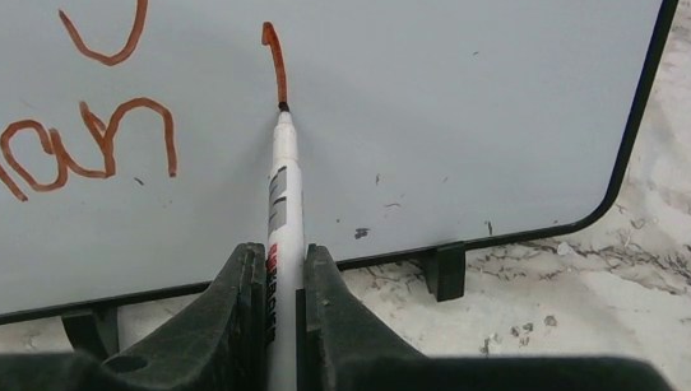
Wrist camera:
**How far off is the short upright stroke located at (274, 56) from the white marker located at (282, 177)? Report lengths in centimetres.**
About 4.7 centimetres.

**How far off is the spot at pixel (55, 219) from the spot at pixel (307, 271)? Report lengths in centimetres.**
About 13.3 centimetres.

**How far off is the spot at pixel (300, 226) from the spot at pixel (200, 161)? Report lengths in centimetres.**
About 6.8 centimetres.

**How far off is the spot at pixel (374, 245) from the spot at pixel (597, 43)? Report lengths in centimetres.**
About 11.7 centimetres.

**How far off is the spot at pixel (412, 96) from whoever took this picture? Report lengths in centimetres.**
About 20.5 centimetres.

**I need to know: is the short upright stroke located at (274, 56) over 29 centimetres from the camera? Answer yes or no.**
No.

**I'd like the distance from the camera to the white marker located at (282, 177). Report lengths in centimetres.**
About 16.6 centimetres.

